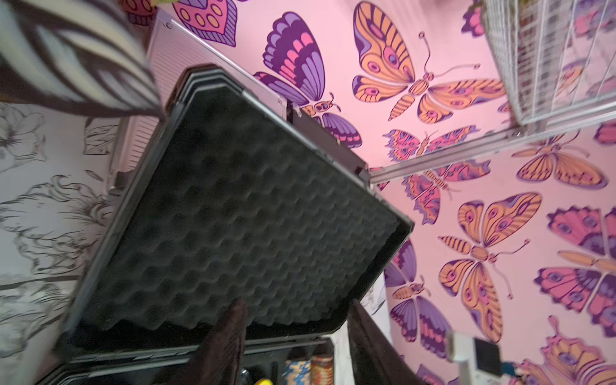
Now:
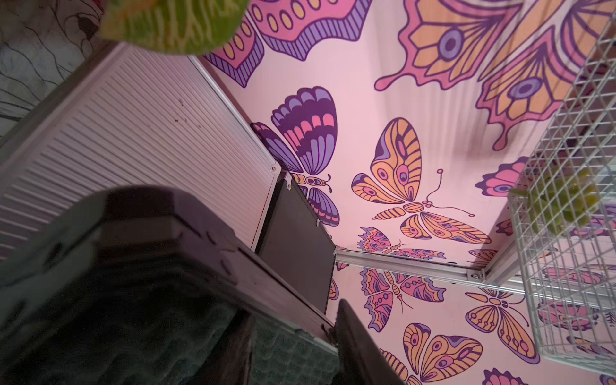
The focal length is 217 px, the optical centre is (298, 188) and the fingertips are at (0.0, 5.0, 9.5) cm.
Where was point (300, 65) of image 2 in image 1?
[264, 2]
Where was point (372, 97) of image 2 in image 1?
out of view
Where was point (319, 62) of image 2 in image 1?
out of view
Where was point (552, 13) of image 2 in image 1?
out of view
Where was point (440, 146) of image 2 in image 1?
[408, 9]
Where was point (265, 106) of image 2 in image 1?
[255, 54]
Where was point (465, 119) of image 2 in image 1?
out of view
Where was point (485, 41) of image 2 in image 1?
out of view
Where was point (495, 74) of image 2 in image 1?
out of view
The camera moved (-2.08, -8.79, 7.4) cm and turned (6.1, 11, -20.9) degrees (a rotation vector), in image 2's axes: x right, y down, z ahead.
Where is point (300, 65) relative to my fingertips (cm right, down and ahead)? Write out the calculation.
Same point in image 1: (264, 2)
Lens distortion: small, but non-square pixels can throw off triangulation
Depth by eye ≈ 22.9 cm
Right of the camera ≈ 0.2 cm
Down from the camera ≈ -12.2 cm
From the fingertips = (right, down, depth) - fingertips = (0.2, -12.2, 22.9) - (0.0, 5.0, 9.5) = (0.2, -17.2, 13.4) cm
Between the fingers? no
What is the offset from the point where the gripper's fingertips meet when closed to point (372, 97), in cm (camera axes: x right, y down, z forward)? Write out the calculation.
Same point in image 1: out of view, so can't triangulate
Depth by eye ≈ 23.8 cm
Right of the camera ≈ 8.3 cm
Down from the camera ≈ -9.4 cm
From the fingertips = (right, down, depth) - fingertips = (8.3, -9.4, 23.8) - (0.0, 5.0, 9.5) = (8.3, -14.4, 14.3) cm
Between the fingers? no
